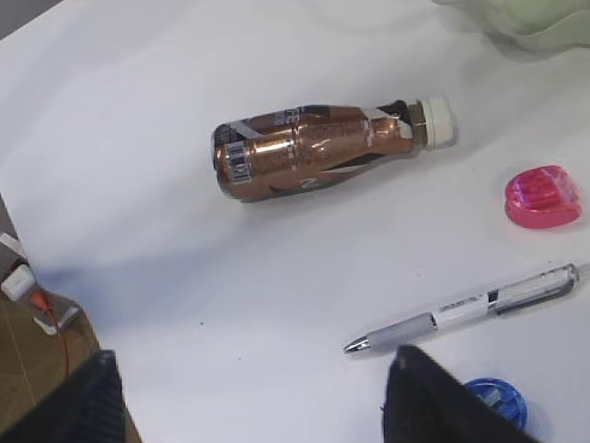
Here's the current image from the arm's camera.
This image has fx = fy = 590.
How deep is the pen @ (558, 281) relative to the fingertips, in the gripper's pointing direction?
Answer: Around 19.2 cm forward.
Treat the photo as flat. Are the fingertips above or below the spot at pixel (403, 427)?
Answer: The fingertips appear above the spot at pixel (403, 427) in the photo.
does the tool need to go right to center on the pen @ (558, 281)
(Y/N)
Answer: Y
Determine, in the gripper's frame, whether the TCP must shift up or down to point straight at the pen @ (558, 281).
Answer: Go down.
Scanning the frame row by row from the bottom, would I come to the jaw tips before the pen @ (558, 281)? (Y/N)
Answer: Y.
